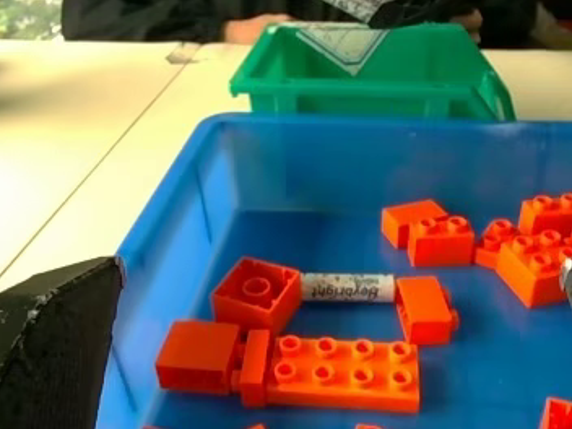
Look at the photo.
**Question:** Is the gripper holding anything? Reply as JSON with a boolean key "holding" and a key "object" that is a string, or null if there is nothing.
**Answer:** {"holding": false, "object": null}

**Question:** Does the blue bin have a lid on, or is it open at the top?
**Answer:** Open at the top

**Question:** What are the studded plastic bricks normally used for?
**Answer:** Building things in play

**Question:** From the camera's point of view, which is nearer: the spot at [242, 82] or the spot at [236, 307]?
**Answer:** The spot at [236, 307].

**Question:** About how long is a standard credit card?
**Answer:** A standard credit card is about 8.6 centimetres long.

